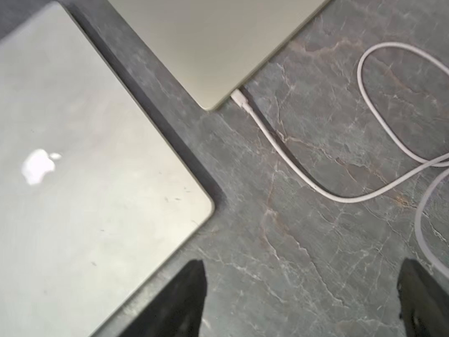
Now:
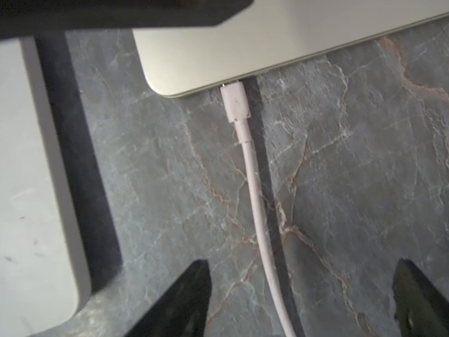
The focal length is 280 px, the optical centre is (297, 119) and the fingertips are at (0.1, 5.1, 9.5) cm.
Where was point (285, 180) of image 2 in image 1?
[275, 120]
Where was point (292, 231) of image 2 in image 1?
[289, 139]
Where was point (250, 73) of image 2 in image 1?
[240, 82]
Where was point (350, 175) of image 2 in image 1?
[303, 103]
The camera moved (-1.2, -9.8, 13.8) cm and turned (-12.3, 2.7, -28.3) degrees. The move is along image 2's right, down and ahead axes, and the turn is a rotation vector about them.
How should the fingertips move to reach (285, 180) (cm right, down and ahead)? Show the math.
Same point in image 1: (275, 120)
Lens distortion: small
Corrected for the turn = (275, 120) rotated by (12.3, -2.7, 28.3) degrees = (279, 47)
Shift in y = 47 − 180 = -133 px
Pixels from centre = 47 − 119 = -72 px
Depth = (focal length × move down − pixels from centre × move ahead) / shift = (280 × (-9.8) − (-72) × 13.8) / (-133) = (-2744 − (-993.6)) / (-133) = -1750.4 / (-133) = 13.2 cm
Right of the camera ≈ -0.6 cm
Down from the camera ≈ 2.7 cm
Offset = (right, down, depth) − fingertips = (-0.6, 2.7, 13.2) − (0.1, 5.1, 9.5) = (-0.7, -2.4, 3.7) cm
Would the fingertips close on that exact spot? no
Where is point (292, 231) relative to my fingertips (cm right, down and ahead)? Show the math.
Same point in image 1: (289, 139)
Lens distortion: small
Corrected for the turn = (289, 139) rotated by (12.3, -2.7, 28.3) degrees = (282, 71)
Shift in y = 71 − 231 = -160 px
Pixels from centre = 71 − 119 = -48 px
Depth = (focal length × move down − pixels from centre × move ahead) / shift = (280 × (-9.8) − (-48) × 13.8) / (-160) = (-2744 − (-662.4)) / (-160) = -2081.6 / (-160) = 13.0 cm
Right of the camera ≈ -0.3 cm
Down from the camera ≈ 4.8 cm
Offset = (right, down, depth) − fingertips = (-0.3, 4.8, 13.0) − (0.1, 5.1, 9.5) = (-0.4, -0.3, 3.5) cm
Would the fingertips close on that exact spot? no
